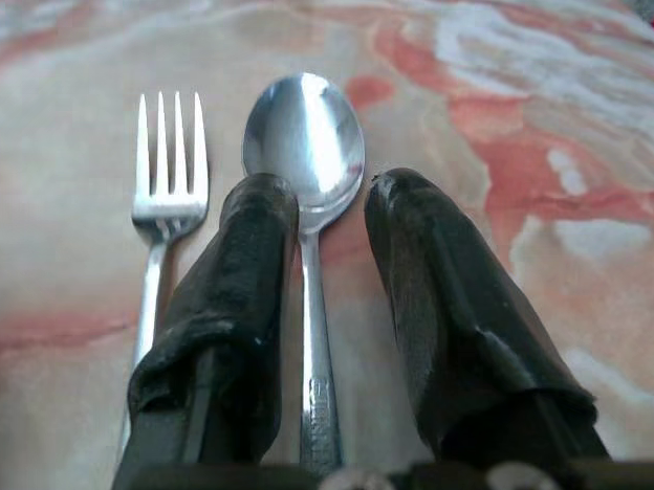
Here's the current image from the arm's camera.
<question>Work out how far the spoon at (306, 151) is from pixel (49, 296).</question>
<answer>89 mm</answer>
<question>Work out how far pixel (390, 73) is from pixel (631, 440).</question>
<answer>169 mm</answer>
<question>Work out how far pixel (494, 43) is from pixel (40, 383).</question>
<answer>251 mm</answer>
<question>Work out how far pixel (334, 390) is from pixel (84, 194).</question>
<answer>105 mm</answer>
<question>Is the spoon at (306, 151) nearer the camera than pixel (334, 390), or is it the reverse?</question>
<answer>pixel (334, 390)</answer>
<question>Let me know the depth of pixel (494, 43).</question>
<answer>229 mm</answer>
<question>Is it pixel (390, 73) or pixel (40, 383) that's closer to the camera?</question>
<answer>pixel (40, 383)</answer>
<question>Which one is more in the foreground, pixel (84, 194) or pixel (631, 440)?</question>
<answer>pixel (631, 440)</answer>
